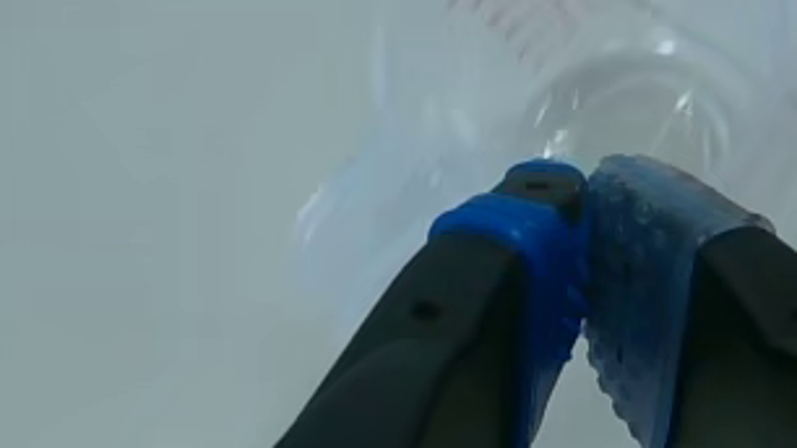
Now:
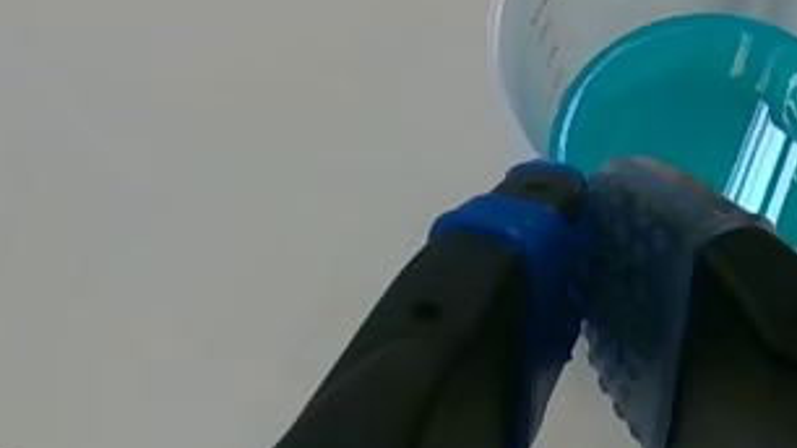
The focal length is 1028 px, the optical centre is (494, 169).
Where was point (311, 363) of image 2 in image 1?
out of view
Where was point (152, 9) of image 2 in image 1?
out of view
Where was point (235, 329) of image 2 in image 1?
out of view
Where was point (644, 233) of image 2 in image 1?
on the gripper
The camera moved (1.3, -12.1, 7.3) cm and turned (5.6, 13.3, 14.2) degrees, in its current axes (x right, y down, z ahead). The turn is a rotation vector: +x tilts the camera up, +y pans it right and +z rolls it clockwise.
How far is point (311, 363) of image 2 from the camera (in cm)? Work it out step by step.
Same point in image 1: out of view, so can't triangulate
Estimated depth ≈ 26.7 cm
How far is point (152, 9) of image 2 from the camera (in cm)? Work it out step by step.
Same point in image 1: out of view, so can't triangulate
Estimated depth ≈ 31.6 cm
